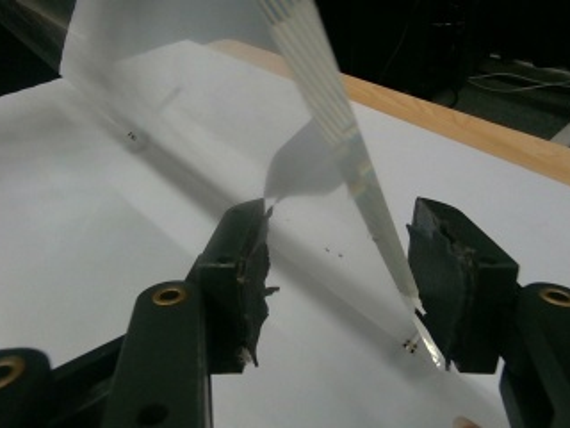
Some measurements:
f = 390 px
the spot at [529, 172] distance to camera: 29.9 cm
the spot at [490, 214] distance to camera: 26.8 cm
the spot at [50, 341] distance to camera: 22.3 cm
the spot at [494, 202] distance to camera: 27.8 cm
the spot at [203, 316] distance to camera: 6.7 cm
